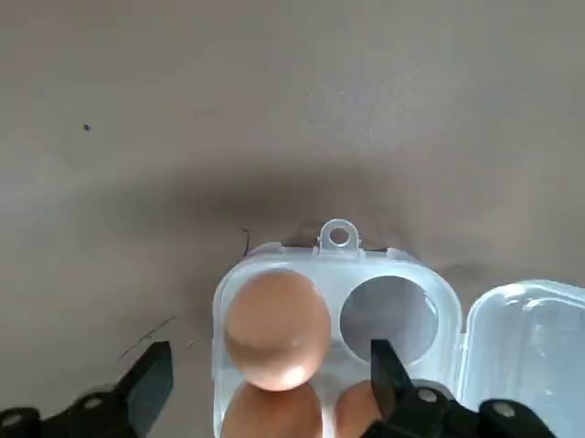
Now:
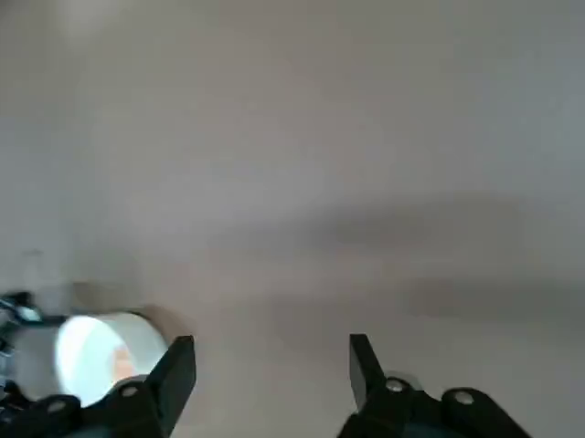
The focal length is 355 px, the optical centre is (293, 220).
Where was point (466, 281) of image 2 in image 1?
out of view
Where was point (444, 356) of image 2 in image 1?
out of view
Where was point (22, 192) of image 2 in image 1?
out of view
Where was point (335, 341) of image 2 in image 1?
out of view
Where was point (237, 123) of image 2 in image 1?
out of view
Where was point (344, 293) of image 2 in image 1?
out of view
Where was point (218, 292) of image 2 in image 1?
out of view
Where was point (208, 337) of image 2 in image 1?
out of view
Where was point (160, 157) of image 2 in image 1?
out of view
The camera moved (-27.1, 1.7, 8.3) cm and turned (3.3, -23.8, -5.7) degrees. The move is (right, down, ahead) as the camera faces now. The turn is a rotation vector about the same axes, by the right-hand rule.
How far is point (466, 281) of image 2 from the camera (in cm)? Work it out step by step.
Same point in image 1: out of view, so can't triangulate
Depth by eye ≈ 20.2 cm
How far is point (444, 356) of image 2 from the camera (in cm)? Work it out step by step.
Same point in image 1: out of view, so can't triangulate
Depth by eye ≈ 21.1 cm
